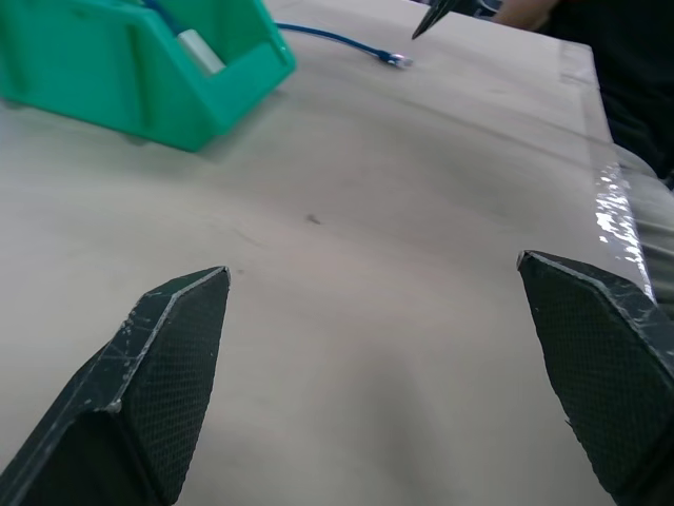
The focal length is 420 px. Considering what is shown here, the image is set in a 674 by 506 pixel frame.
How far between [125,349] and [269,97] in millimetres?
288

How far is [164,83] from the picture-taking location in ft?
0.721

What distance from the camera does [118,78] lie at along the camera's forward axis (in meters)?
0.226

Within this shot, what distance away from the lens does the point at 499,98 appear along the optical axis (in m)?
0.387

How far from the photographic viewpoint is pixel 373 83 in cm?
36.3

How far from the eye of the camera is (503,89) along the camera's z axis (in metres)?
0.407

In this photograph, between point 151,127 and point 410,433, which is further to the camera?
point 151,127

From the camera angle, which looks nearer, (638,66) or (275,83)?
(275,83)

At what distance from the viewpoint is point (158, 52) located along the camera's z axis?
0.208 meters

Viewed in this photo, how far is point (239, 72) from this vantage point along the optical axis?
24.8 centimetres

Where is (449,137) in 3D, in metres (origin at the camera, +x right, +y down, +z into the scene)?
(0.083, -0.086, 0.307)

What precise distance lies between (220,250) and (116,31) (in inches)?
5.02

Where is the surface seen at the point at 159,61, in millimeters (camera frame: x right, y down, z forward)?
(-91, -99, 211)

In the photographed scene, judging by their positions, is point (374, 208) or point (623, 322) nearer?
point (623, 322)

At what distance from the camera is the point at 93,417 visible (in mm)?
54

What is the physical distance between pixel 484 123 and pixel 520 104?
0.246 feet

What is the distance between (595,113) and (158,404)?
46.1 cm
